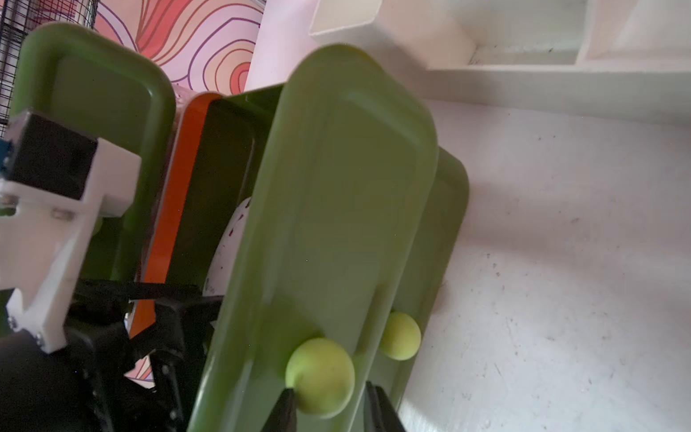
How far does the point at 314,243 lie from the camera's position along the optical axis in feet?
0.342

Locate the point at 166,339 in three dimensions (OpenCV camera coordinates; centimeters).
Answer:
(-8.7, 5.6, 13.9)

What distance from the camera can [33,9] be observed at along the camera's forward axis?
48.7cm

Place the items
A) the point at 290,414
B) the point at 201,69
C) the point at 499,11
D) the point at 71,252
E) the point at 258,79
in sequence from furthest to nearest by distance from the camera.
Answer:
the point at 201,69 → the point at 258,79 → the point at 499,11 → the point at 71,252 → the point at 290,414

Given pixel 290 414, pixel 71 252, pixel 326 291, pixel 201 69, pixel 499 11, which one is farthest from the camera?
pixel 201 69

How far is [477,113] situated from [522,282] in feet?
0.348

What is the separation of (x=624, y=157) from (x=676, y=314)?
6.4 centimetres

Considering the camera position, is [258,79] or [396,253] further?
[258,79]

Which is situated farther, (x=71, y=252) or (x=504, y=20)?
(x=504, y=20)

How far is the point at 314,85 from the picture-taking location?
0.094 meters

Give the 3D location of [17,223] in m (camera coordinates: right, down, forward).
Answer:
(-0.148, 0.003, 0.128)

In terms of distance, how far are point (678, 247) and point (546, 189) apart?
5.4cm

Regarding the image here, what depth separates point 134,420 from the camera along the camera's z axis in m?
0.128

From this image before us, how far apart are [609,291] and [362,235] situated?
113 mm

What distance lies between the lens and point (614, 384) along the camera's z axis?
0.125 meters

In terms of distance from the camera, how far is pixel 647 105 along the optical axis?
12.6cm

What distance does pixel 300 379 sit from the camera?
0.325 ft

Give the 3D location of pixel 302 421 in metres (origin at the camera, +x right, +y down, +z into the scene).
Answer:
(-0.017, 0.075, 0.112)

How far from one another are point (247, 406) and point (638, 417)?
15.1 cm

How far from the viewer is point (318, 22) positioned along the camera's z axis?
22.3cm

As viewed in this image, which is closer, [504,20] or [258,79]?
[504,20]

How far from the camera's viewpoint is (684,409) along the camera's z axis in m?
0.110

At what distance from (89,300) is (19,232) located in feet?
0.132
